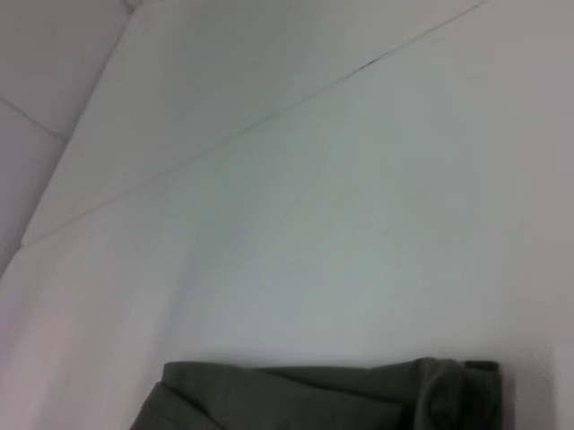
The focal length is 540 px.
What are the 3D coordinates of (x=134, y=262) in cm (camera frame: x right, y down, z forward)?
(-16.0, 4.5, 55.5)

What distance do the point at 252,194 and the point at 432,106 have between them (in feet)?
0.559

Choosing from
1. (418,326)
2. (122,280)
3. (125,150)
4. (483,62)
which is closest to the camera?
(418,326)

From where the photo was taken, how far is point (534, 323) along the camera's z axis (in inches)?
9.22

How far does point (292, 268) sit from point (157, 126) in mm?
435

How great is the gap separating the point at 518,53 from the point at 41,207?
2.733 ft

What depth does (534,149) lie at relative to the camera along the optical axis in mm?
281

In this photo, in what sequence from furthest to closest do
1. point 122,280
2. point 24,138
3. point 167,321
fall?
point 24,138 → point 122,280 → point 167,321

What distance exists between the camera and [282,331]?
0.342 m

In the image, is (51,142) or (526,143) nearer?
(526,143)

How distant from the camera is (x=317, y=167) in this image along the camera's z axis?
41.0cm

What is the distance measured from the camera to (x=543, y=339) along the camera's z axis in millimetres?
228

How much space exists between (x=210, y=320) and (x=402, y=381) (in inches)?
7.57

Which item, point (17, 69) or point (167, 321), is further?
point (17, 69)

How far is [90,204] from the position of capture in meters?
0.759

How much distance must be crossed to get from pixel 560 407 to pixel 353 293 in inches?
5.06

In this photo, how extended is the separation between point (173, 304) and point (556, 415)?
317 mm

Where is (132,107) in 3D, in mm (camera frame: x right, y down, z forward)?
(-252, -176, 865)

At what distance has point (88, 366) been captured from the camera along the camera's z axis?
0.504 m

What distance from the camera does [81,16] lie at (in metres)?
1.114

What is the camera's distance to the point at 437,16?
40.5 cm

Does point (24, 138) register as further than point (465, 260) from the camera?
Yes

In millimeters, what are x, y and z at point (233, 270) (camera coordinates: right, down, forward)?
(-45, 40, 419)
